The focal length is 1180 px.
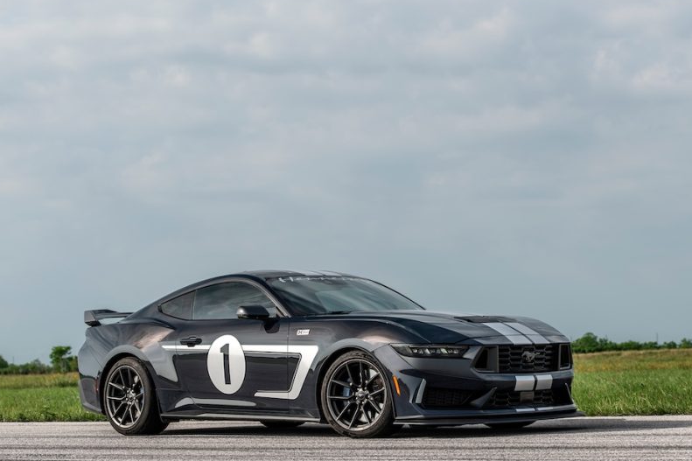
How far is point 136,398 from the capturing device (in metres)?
11.1

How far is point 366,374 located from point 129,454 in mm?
2009

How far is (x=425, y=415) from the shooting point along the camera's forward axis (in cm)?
907

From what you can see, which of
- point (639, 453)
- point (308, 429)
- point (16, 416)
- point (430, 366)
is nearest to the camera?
point (639, 453)

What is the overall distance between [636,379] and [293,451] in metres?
15.9

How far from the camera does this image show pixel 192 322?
35.9ft

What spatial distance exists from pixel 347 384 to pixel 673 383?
1046cm

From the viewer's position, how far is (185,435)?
10999 mm

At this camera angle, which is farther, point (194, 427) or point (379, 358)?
point (194, 427)

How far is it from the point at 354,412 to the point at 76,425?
16.5ft

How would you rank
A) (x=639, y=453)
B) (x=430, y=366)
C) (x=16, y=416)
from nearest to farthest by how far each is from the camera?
(x=639, y=453), (x=430, y=366), (x=16, y=416)

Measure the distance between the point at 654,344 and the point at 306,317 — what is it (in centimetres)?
7237

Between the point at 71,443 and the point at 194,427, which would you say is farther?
the point at 194,427

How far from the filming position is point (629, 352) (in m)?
72.7

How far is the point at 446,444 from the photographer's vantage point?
27.5ft

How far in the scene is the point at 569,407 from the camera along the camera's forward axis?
995 cm

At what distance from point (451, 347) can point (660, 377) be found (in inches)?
664

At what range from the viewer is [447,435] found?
951 cm

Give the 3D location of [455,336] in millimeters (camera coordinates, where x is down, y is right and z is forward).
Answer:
(839, 866, 9332)

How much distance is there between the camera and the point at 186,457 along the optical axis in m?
8.16

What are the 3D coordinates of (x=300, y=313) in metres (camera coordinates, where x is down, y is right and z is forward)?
(0.72, -0.40, 10.23)

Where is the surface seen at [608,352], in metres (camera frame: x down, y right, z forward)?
(7.54, 16.14, 72.47)

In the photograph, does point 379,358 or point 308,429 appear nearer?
point 379,358
